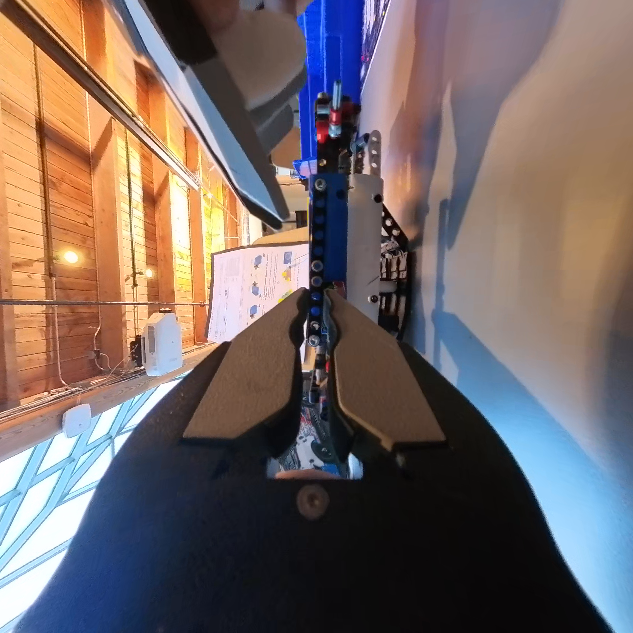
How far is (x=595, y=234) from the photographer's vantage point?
0.06 m

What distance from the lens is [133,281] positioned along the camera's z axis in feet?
12.74

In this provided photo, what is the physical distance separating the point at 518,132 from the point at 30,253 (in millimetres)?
3731

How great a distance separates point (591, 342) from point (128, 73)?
6.05 m

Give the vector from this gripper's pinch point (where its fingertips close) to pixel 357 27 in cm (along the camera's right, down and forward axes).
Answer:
(5.5, -36.9, 20.0)

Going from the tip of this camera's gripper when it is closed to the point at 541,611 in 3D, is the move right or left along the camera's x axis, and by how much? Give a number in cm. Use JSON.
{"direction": "right", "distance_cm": 3.3}

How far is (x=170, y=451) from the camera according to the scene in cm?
6.2

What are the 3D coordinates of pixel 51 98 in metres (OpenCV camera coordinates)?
(-2.776, -2.283, 2.780)

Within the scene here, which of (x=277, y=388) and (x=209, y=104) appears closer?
(x=277, y=388)

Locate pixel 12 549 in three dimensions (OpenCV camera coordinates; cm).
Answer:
(-430.6, 329.4, 375.6)

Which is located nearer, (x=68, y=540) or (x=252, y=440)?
(x=252, y=440)

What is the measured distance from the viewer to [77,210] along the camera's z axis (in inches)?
119.56

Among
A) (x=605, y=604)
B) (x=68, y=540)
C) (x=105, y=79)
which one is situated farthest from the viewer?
(x=68, y=540)

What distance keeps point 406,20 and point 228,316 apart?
0.71 metres

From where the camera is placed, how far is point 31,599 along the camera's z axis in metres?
3.61

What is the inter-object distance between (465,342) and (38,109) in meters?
4.31

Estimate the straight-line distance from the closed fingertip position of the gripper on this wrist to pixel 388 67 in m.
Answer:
0.23

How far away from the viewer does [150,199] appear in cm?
440.0

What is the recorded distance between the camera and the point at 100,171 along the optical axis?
3253 mm

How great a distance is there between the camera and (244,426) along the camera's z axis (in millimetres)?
67

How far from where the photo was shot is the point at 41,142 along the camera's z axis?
265.8 cm

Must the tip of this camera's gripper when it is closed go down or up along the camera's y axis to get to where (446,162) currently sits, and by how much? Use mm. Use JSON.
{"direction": "up", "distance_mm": 61}

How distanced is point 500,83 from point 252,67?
0.316 feet

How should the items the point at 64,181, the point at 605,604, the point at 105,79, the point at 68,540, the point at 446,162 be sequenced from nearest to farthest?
the point at 605,604 < the point at 446,162 < the point at 64,181 < the point at 105,79 < the point at 68,540

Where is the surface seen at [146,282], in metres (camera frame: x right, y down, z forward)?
(-2.703, -0.543, 4.223)

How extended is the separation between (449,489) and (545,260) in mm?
67

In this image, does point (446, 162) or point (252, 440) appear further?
point (446, 162)
